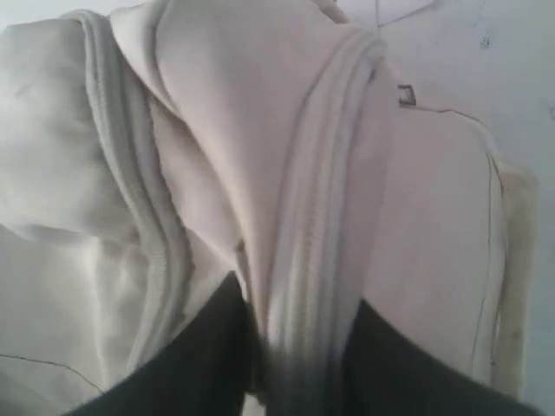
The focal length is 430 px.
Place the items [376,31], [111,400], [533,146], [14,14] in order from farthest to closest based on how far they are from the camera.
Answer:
[14,14] > [376,31] > [533,146] > [111,400]

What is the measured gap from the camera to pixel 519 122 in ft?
0.86

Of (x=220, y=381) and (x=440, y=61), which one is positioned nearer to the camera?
(x=220, y=381)

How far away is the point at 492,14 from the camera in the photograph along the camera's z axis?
0.28 m

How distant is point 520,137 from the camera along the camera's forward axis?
262 mm

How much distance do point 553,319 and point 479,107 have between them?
132 millimetres

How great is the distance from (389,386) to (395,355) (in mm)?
11

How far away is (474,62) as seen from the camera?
0.928ft

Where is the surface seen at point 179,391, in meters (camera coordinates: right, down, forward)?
(-0.015, 0.031, 0.065)

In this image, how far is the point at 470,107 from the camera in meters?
0.28

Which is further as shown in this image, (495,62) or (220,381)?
(495,62)

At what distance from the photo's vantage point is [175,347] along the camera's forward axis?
0.08 meters

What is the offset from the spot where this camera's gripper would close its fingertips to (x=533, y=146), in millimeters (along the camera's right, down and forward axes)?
(152, -60, 138)

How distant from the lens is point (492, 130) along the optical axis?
0.27 meters

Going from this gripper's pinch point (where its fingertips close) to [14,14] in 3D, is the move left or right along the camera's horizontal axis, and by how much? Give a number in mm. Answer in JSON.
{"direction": "left", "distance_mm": 385}

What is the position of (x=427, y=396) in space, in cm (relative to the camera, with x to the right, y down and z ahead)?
(2.1, 2.9, 6.1)

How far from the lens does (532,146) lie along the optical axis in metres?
0.26

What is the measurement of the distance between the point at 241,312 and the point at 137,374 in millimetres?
32

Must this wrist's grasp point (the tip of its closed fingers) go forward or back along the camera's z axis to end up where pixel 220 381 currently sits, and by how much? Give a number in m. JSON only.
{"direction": "back", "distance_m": 0.043}

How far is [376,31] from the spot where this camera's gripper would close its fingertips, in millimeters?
264

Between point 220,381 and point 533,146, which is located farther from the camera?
point 533,146

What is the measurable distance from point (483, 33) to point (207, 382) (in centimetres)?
29.2

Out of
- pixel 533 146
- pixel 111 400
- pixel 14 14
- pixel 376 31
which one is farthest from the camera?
pixel 14 14

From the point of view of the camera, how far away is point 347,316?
3.53 inches

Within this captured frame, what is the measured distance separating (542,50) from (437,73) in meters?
0.06

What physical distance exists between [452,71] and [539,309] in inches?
6.19

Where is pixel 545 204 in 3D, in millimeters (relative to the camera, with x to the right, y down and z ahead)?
(155, 9, 249)
